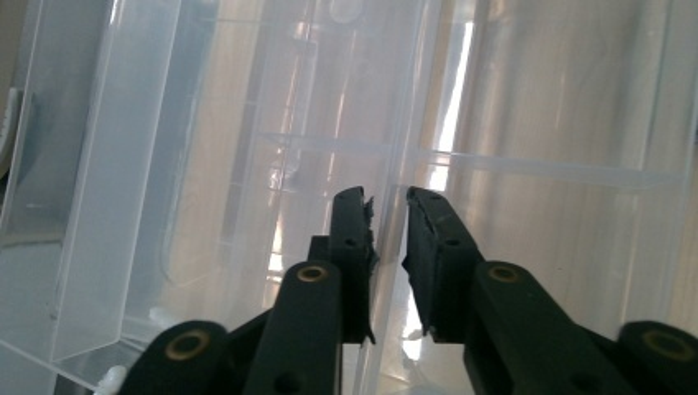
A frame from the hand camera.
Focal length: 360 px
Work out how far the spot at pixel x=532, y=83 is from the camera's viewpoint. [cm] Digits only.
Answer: 20.3
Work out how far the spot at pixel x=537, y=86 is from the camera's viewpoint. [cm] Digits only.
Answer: 20.2
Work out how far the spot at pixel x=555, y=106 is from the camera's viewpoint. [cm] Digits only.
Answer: 19.8
